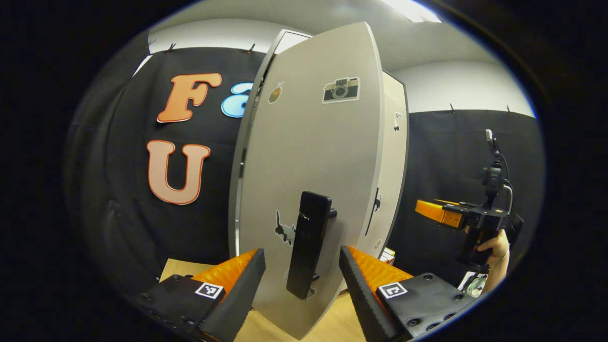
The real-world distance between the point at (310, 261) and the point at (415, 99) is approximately 208.0 centimetres.
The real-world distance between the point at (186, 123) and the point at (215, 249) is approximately 68.2 centimetres.
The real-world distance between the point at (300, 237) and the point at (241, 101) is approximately 72.1 centimetres.
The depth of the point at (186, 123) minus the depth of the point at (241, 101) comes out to -11.9 centimetres.
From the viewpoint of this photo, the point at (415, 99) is 137.1 centimetres away.
